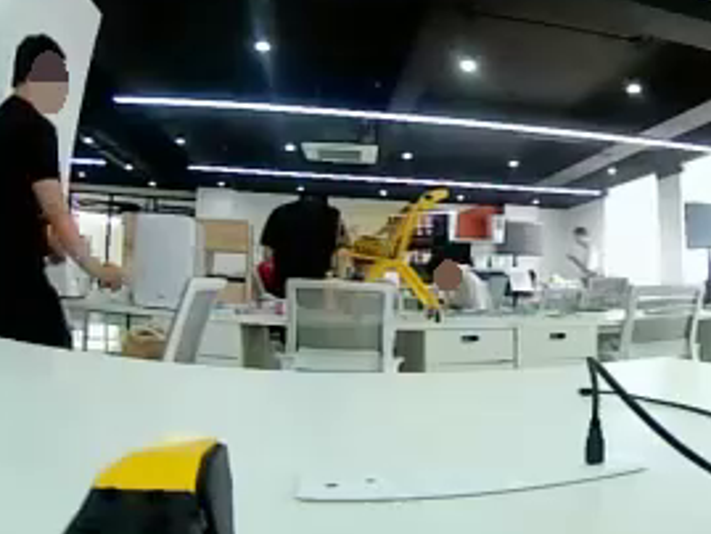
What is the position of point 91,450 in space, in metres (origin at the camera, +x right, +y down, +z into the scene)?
(-0.270, 0.182, 0.486)

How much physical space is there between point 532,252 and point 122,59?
464.0 centimetres

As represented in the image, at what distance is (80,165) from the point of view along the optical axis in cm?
642.3

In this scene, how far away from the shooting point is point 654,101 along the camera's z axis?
501.7 centimetres

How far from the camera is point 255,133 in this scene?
6.215 metres

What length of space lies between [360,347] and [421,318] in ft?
1.754

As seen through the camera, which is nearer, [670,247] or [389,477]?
[389,477]

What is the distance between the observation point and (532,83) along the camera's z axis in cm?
492.7

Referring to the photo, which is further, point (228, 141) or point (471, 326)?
point (228, 141)

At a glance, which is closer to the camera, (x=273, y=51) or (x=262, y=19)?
(x=262, y=19)

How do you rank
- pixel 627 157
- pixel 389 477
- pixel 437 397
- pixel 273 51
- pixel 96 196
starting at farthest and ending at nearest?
1. pixel 96 196
2. pixel 627 157
3. pixel 273 51
4. pixel 437 397
5. pixel 389 477

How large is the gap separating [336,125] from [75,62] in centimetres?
333.3

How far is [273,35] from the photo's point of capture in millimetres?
4338

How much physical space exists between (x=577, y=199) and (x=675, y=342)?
395.9 centimetres

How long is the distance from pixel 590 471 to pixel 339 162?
611.2cm

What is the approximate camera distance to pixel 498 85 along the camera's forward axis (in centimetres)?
506.2

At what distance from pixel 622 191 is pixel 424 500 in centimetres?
649.5

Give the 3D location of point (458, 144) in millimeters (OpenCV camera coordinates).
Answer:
(1126, -1357, 5995)

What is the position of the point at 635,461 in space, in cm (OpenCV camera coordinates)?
(24.6, 19.1, 45.3)

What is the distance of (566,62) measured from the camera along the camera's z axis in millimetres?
4424

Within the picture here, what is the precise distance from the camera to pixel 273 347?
248.5 cm

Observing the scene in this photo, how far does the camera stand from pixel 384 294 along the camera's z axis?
7.513ft

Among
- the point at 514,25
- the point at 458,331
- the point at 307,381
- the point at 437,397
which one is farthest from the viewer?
the point at 514,25
